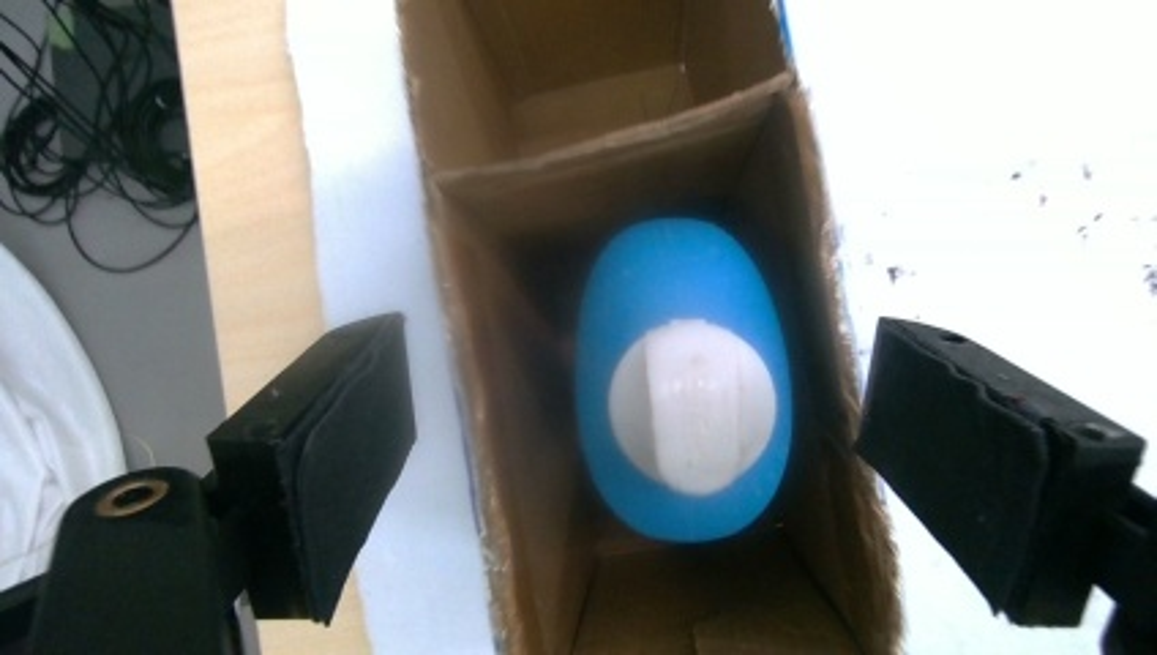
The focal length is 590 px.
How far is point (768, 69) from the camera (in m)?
0.164
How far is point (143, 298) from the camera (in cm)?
110.6
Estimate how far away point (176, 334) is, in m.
1.093
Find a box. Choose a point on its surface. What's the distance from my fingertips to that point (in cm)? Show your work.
Where the fingertips would meet: pixel (629, 367), depth ≈ 11.4 cm
Box: pixel (609, 110), depth ≈ 31.7 cm
Forward = object depth - fingertip depth = 31.7 - 11.4 = 20.3 cm
Right of the fingertips ≈ 0.7 cm
Down from the fingertips ≈ -12.4 cm
Straight-line distance = √(forward² + right² + down²) = √(20.3² + 0.7² + (-12.4)²) = 23.8 cm
